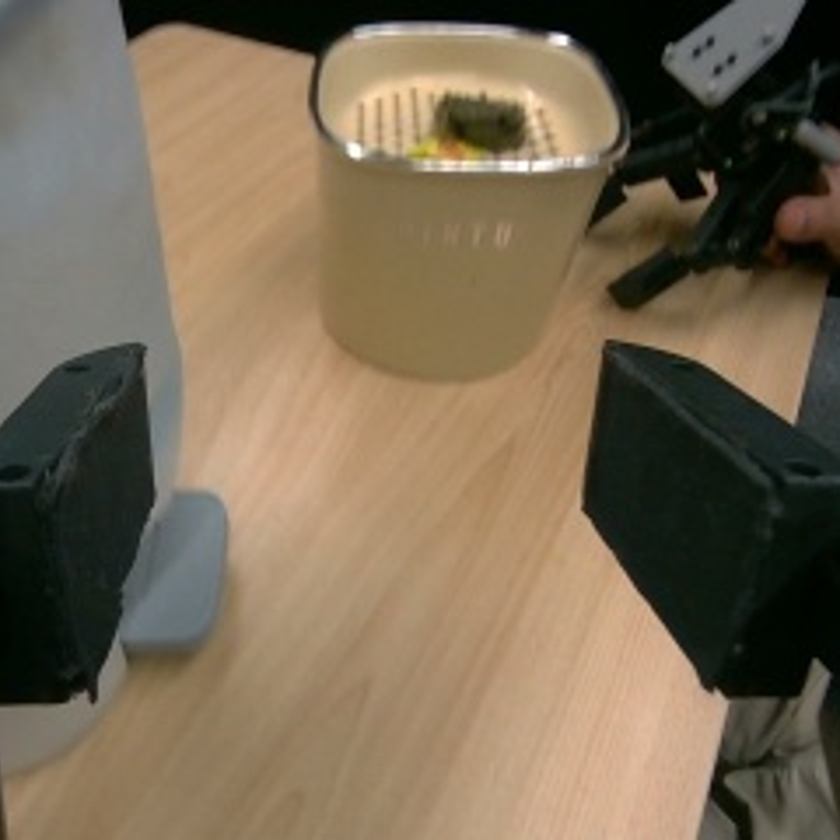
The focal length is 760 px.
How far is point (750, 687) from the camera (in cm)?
8.1
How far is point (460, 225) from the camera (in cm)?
33.2
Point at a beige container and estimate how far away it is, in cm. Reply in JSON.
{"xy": [453, 236], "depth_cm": 33.7}
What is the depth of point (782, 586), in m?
0.075
